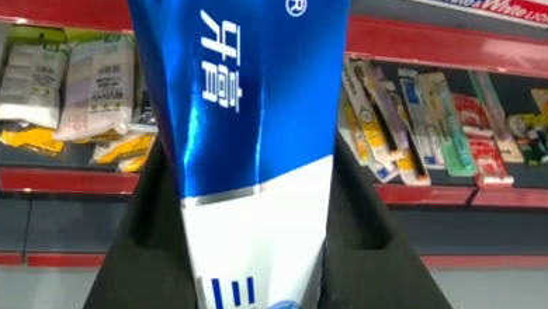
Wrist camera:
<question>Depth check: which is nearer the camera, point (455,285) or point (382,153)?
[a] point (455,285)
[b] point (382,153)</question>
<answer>b</answer>
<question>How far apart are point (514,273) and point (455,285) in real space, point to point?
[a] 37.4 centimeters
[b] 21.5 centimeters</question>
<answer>b</answer>
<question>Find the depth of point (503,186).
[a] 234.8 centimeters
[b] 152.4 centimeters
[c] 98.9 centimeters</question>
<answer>c</answer>
